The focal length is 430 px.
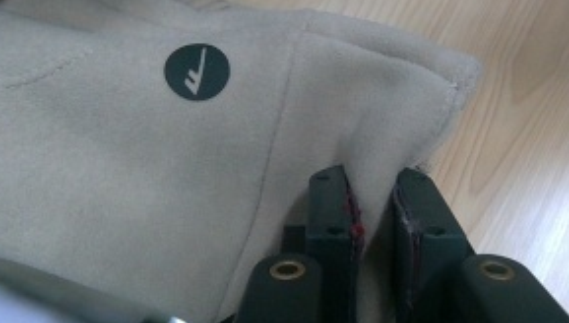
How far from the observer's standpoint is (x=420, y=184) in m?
0.10

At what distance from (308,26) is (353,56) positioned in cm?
2.1

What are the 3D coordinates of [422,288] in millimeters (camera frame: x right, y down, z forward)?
(25, 23, 74)

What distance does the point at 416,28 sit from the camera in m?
0.25

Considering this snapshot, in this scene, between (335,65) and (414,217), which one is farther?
(335,65)

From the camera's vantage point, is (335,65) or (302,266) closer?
(302,266)

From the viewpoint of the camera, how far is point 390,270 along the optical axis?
9.0cm

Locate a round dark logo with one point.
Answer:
(195, 71)

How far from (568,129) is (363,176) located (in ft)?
0.54

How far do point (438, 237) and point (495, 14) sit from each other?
0.22 m

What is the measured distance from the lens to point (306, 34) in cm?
14.3

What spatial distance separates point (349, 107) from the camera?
0.13m

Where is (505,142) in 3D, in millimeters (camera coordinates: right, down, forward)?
(115, -10, 213)

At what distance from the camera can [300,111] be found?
130 millimetres

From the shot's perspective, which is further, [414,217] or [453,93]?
[453,93]

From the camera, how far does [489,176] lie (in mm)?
208

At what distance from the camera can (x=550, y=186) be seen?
0.655 ft

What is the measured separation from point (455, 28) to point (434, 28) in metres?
0.01
